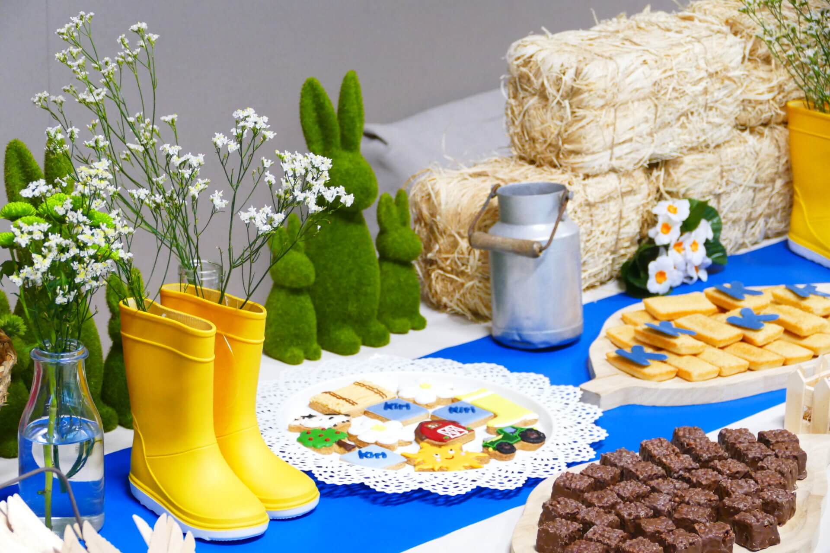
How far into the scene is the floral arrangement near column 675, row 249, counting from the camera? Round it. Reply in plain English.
I'd say 1.8 m.
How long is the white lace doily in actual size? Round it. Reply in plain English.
close to 0.3 m
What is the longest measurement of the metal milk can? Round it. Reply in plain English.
It comes to about 0.2 m.
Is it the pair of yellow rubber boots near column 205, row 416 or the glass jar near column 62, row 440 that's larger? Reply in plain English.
The pair of yellow rubber boots, in real size.
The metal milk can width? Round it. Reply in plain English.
The metal milk can: about 0.1 m.
